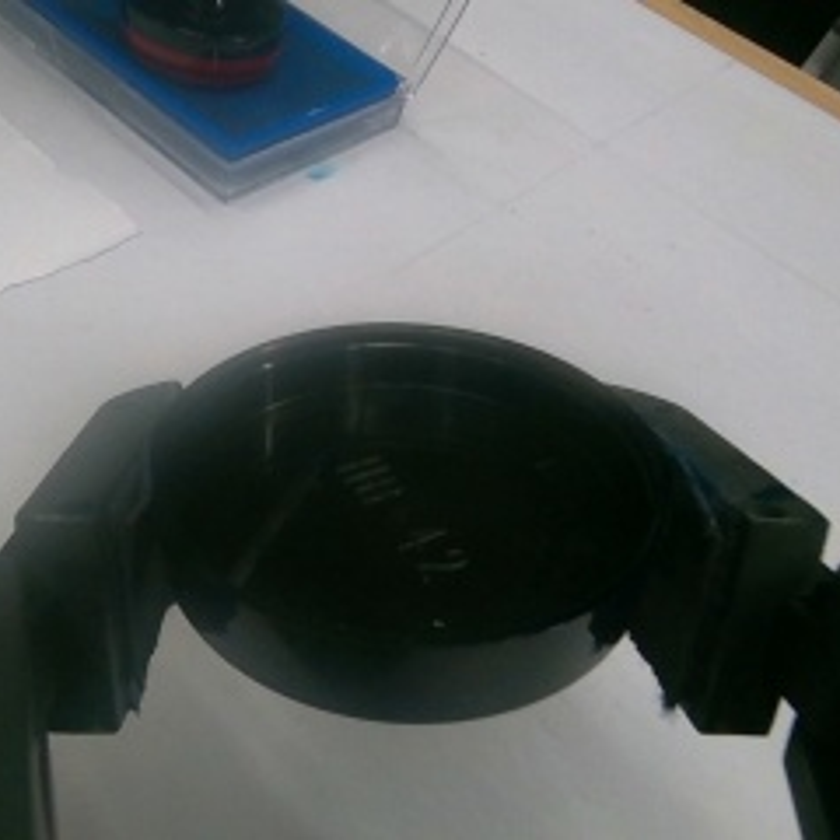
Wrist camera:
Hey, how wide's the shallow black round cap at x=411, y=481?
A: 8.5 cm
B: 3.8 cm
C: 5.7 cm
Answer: C
